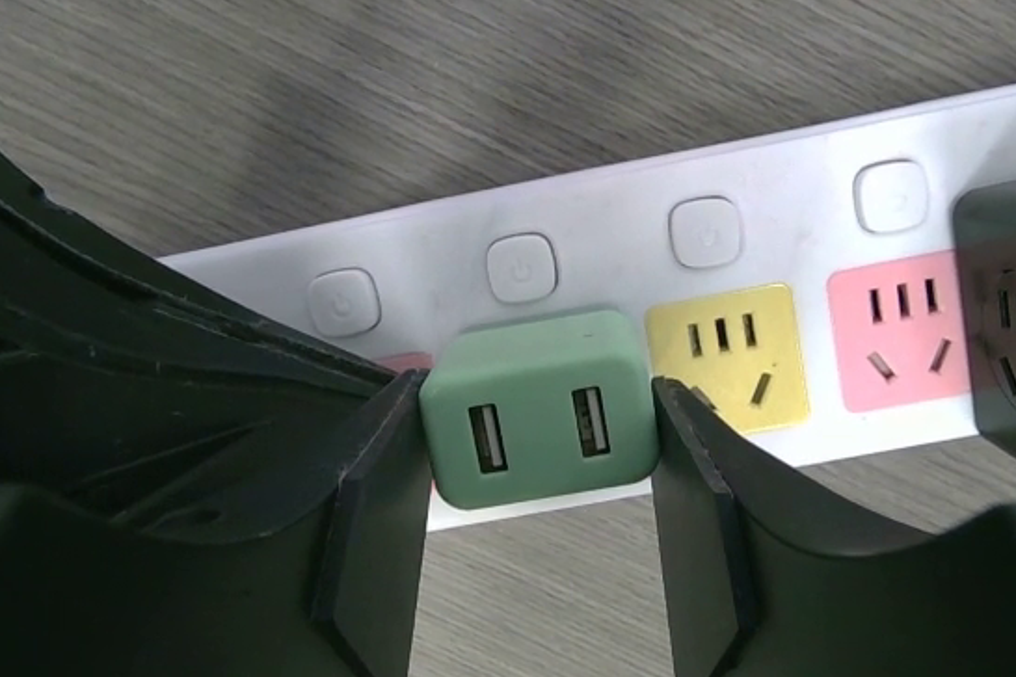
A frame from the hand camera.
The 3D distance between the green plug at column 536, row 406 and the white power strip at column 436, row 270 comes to 0.055 m.
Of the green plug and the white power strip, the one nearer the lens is the green plug.
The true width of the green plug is 0.039 m.
